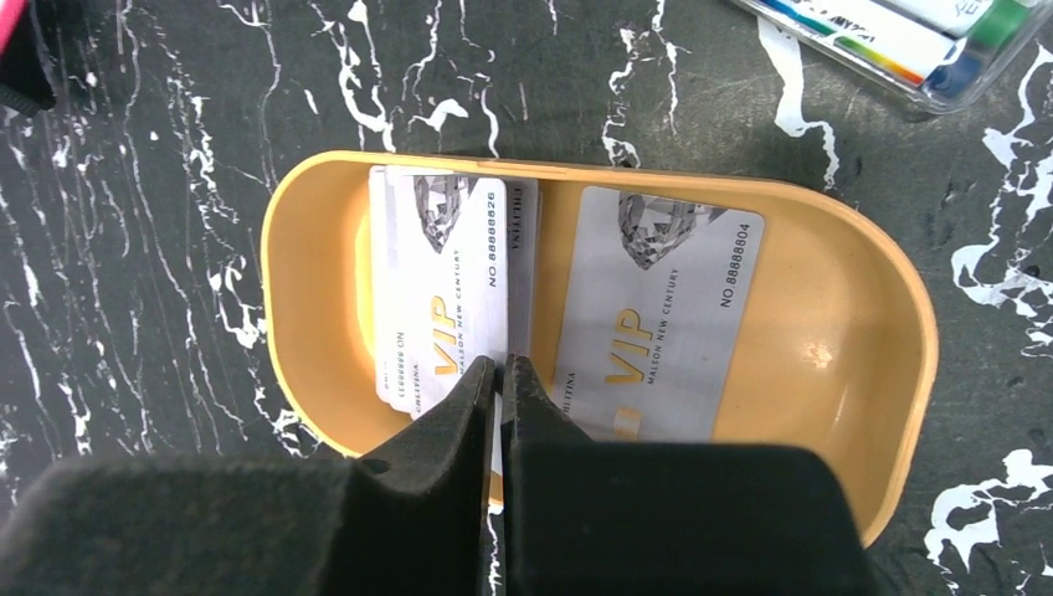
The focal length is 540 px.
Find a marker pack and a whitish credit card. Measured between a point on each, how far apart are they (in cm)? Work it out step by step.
Marker pack: at (934, 46), depth ≈ 11.8 cm
Whitish credit card: at (663, 251), depth ≈ 16.1 cm
Gap in the image plane ≈ 6.5 cm
Depth gap = 16.1 - 11.8 = 4.3 cm
Straight-line distance = √(gap in the image plane² + depth gap²) = √(6.5² + 4.3²) = 7.8 cm
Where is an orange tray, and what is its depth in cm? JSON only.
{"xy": [831, 373], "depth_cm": 15.0}
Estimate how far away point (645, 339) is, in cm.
17.0
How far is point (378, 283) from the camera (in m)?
0.184
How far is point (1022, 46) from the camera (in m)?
0.112
